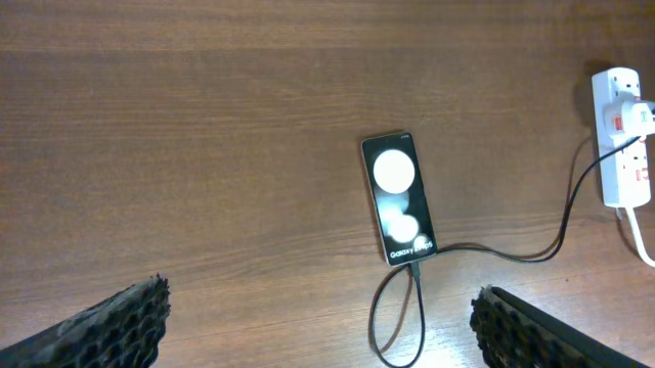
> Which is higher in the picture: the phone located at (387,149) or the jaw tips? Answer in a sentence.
In the picture, the phone located at (387,149) appears higher than the jaw tips.
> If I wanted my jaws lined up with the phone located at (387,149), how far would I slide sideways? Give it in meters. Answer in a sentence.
Seen from the wrist camera, the phone located at (387,149) is offset from the fingertips by 0.076 m right.
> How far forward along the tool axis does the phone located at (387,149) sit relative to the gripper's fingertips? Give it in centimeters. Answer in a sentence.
The remaining forward travel before the fingers are even with the phone located at (387,149) is 33.4 cm.
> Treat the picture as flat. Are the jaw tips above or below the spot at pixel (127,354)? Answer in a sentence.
The jaw tips appear above the spot at pixel (127,354) in the picture.
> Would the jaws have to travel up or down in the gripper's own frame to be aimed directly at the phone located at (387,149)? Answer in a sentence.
For pointing at the phone located at (387,149), the required vertical shift in the gripper frame is down.
